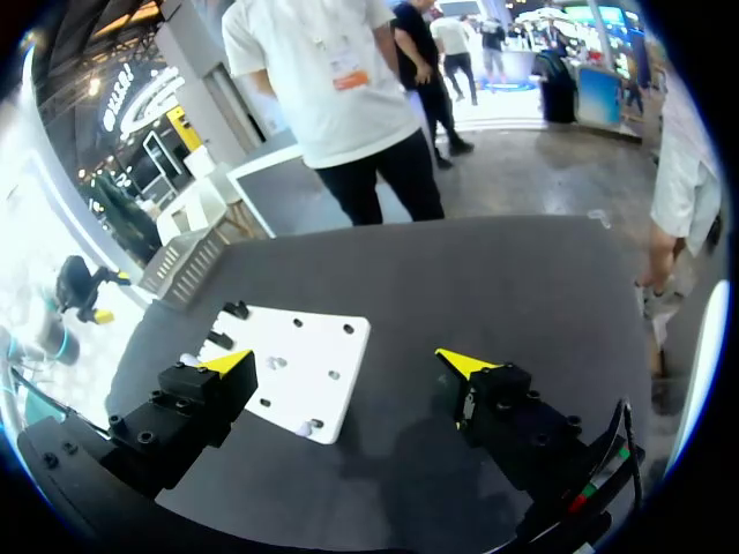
Say the depth of pixel (521,152). No need to be exact.
160 cm
What's the range from the camera to pixel (523,151)? No need to be exact.
160 cm
how far away is pixel (426,314) from the camera in this shot
No need to be exact.
28 cm
distance camera pixel (535,241)
No need to be exact.
27 cm
Guess how far pixel (282,362) is from the lens. No need to be exact.
29 cm
Of pixel (370,263) and pixel (177,171), which sits deeper in the scene?
pixel (177,171)
